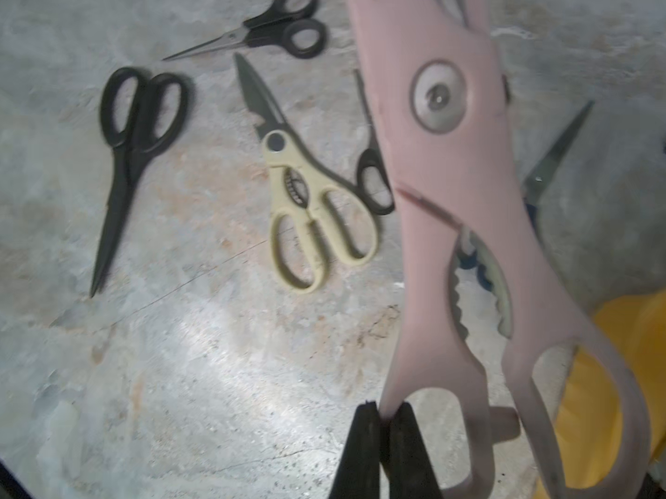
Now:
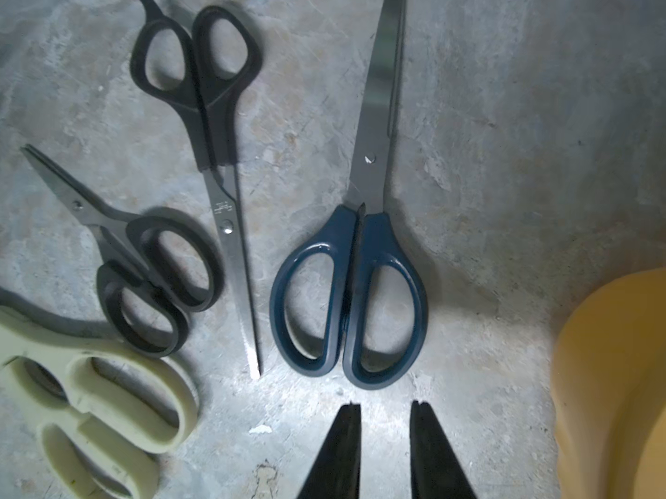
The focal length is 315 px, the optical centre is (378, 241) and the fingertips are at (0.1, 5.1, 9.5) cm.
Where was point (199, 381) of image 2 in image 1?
[381, 239]
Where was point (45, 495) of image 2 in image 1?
[234, 256]
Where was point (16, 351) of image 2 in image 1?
[293, 163]
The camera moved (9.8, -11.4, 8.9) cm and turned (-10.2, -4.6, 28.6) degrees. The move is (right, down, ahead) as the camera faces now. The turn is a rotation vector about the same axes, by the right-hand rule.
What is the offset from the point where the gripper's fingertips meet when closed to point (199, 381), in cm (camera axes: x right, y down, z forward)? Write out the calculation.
Match in image 1: (381, 239)
Lens distortion: small
With the camera's turn undone = (381, 239) rotated by (10.2, 4.6, -28.6) degrees = (390, 177)
Shift in y = 177 - 381 = -204 px
Pixels from centre = 177 - 241 = -64 px
Depth = (focal length * move down - pixels from centre * move ahead) / shift = (315 * (-11.4) - (-64) * 8.9) / (-204) = (-3591 - (-569.6)) / (-204) = -3021.4 / (-204) = 14.8 cm
Right of the camera ~ -8.5 cm
Down from the camera ~ 6.2 cm
From the fingertips = (right, down, depth) - fingertips = (-8.5, 6.2, 14.8) - (0.1, 5.1, 9.5) = (-8.6, 1.1, 5.3) cm
Would closing now pinch that exact spot? no
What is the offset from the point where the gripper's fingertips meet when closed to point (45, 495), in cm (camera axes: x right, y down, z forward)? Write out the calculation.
Match in image 1: (234, 256)
Lens distortion: small
With the camera's turn undone = (234, 256) rotated by (10.2, 4.6, -28.6) degrees = (274, 261)
Shift in y = 261 - 495 = -234 px
Pixels from centre = 261 - 241 = 20 px
Depth = (focal length * move down - pixels from centre * move ahead) / shift = (315 * (-11.4) - 20 * 8.9) / (-234) = (-3591 - 178) / (-234) = -3769 / (-234) = 16.1 cm
Right of the camera ~ -17.1 cm
Down from the camera ~ 12.2 cm
From the fingertips = (right, down, depth) - fingertips = (-17.1, 12.2, 16.1) - (0.1, 5.1, 9.5) = (-17.2, 7.1, 6.6) cm
Would closing now pinch that exact spot? no
